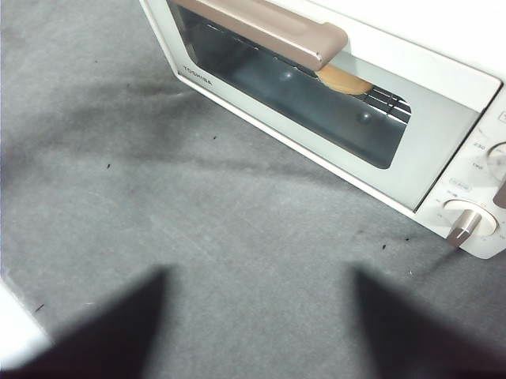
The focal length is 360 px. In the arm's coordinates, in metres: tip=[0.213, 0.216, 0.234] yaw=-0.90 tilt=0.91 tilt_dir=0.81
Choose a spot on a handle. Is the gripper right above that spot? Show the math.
Handle: pixel (308, 43)
Going straight down, the gripper lands at: (301, 346)
Gap right in the image: about 0.024 m
Gap up in the image: about 0.129 m
Image right, in the arm's axes = (cos(yaw), sin(yaw)) = (cos(-0.90), sin(-0.90)) = (0.622, -0.783)
Image up, in the arm's axes = (-sin(yaw), cos(yaw)) = (0.783, 0.622)
Move = gap right * image right + gap up * image up = 0.024 * (0.622, -0.783) + 0.129 * (0.783, 0.622) = (0.116, 0.061) m
Target = tip + move = (0.213, 0.216) + (0.116, 0.061) = (0.329, 0.277) m
Distance to move = sqrt(0.116^2 + 0.061^2) = 0.131 m
Lined up (within 0.02 m)? 0.131 >= 0.02, so no
